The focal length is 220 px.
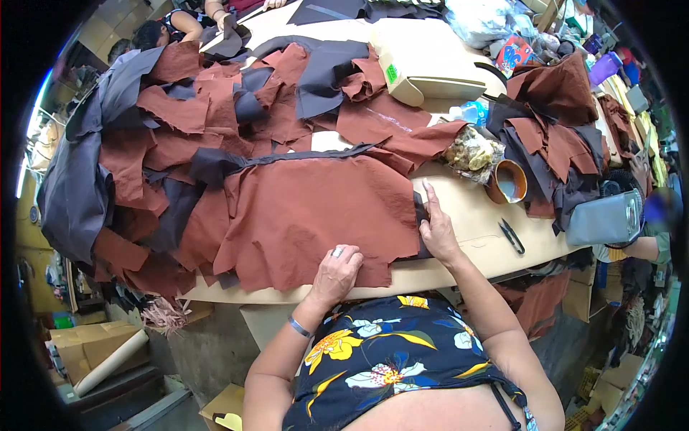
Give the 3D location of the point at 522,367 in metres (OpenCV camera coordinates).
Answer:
(0.213, 0.177, 0.167)

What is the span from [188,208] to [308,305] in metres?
0.30

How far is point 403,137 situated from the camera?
42.0cm

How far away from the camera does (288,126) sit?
0.44 metres

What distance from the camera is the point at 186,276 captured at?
442 millimetres

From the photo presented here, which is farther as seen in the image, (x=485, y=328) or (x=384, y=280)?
(x=384, y=280)

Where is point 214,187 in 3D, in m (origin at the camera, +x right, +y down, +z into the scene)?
(-0.270, -0.076, 0.365)

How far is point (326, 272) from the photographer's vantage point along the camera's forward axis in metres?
0.36

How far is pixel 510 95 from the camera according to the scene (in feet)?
1.28

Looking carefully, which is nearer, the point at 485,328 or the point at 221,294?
the point at 485,328

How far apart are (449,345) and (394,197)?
27.0cm

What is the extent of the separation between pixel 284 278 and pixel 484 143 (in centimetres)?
46.8

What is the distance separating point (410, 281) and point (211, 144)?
469 millimetres

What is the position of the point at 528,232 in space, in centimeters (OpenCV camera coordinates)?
(41.9, 1.5, 40.0)

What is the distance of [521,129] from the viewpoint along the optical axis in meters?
0.36

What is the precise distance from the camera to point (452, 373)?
17.7 centimetres

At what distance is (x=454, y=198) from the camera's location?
42.4 cm

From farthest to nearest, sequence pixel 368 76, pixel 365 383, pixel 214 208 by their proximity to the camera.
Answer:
pixel 368 76, pixel 214 208, pixel 365 383

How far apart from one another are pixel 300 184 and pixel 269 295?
238 millimetres

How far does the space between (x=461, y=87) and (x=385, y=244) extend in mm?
403

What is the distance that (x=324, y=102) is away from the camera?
0.43 metres

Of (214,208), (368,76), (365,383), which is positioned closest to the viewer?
(365,383)

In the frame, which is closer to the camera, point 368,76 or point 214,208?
point 214,208
